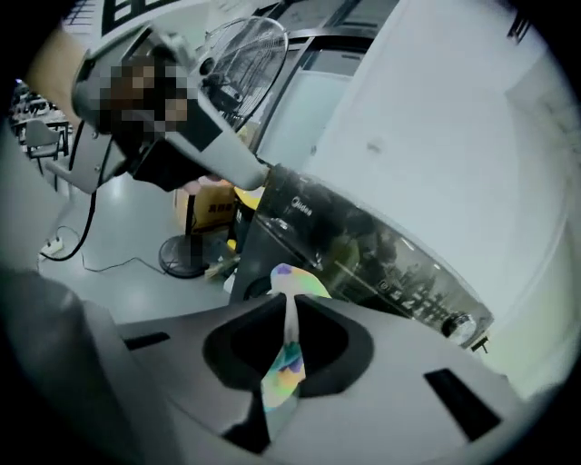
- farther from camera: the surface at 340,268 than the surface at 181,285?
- nope
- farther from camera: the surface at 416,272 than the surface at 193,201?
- nope
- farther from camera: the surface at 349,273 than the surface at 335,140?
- nope
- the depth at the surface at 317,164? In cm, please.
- 96 centimeters
